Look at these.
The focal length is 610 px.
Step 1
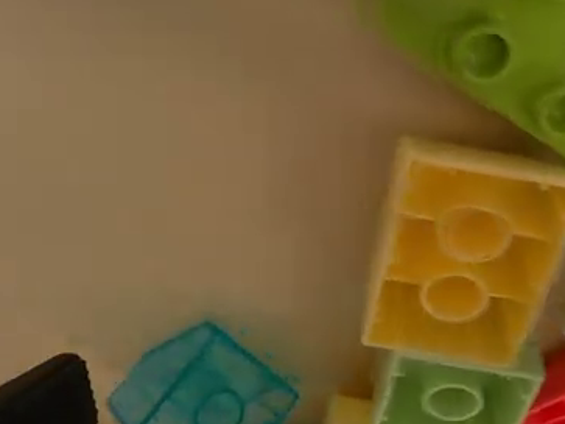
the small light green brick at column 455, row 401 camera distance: 0.139 meters.
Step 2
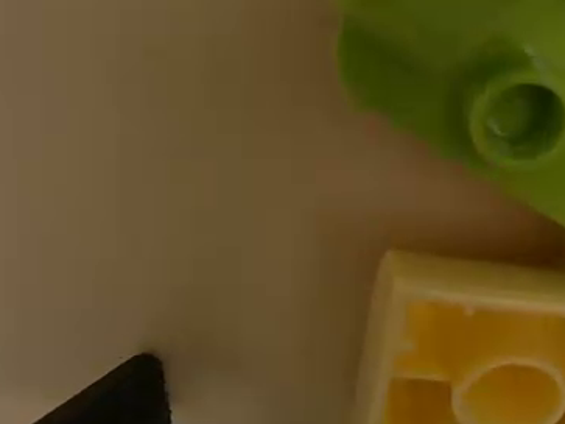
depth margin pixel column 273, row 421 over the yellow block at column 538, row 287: 0.048 meters.
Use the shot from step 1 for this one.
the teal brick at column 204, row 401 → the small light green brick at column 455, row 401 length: 0.067 meters.
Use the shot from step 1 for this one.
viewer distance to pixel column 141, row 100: 0.132 meters.
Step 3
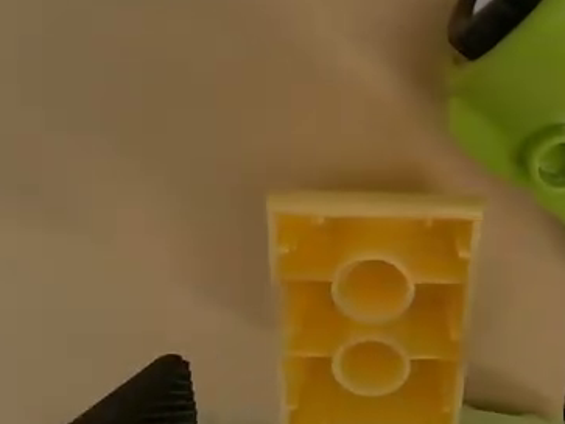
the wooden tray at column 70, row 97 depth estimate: 0.115 meters.
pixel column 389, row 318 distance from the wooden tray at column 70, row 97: 0.069 meters.
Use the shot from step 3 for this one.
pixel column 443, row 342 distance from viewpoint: 0.101 meters.
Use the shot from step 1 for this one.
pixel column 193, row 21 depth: 0.118 meters.
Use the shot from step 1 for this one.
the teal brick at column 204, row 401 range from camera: 0.170 meters.
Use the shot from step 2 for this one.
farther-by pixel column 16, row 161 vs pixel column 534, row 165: 0.037 meters.
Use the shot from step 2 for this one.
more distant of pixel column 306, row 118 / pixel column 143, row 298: Pixel column 143, row 298.
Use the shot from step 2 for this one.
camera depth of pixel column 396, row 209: 0.083 meters.
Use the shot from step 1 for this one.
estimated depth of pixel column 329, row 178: 0.134 meters.
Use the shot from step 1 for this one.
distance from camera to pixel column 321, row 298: 0.157 meters.
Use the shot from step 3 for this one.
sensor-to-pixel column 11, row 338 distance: 0.148 meters.
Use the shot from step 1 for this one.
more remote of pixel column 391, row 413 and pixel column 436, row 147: Pixel column 391, row 413.
